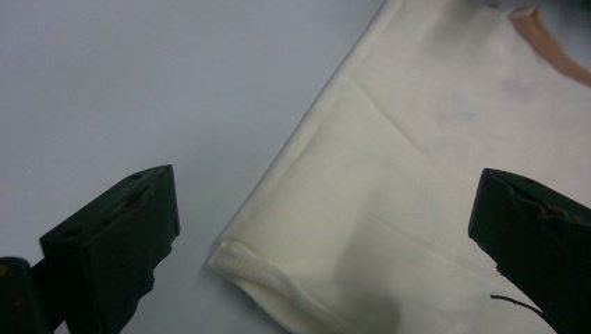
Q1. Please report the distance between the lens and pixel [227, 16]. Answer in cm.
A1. 21.4 cm

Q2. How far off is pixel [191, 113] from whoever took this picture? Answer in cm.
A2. 16.8 cm

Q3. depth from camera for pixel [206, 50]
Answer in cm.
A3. 19.4 cm

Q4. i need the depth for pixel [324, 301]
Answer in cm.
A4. 12.6 cm

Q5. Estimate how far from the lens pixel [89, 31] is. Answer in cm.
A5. 19.3 cm

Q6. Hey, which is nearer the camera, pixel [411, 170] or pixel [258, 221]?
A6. Pixel [258, 221]

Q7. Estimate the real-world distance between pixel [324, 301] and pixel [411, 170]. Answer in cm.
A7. 8.4 cm

